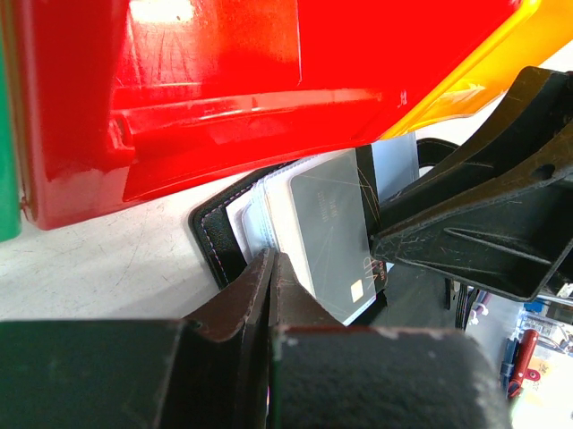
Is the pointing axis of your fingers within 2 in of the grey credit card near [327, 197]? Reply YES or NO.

YES.

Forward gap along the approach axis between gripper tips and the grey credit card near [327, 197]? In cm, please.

3.0 cm forward.

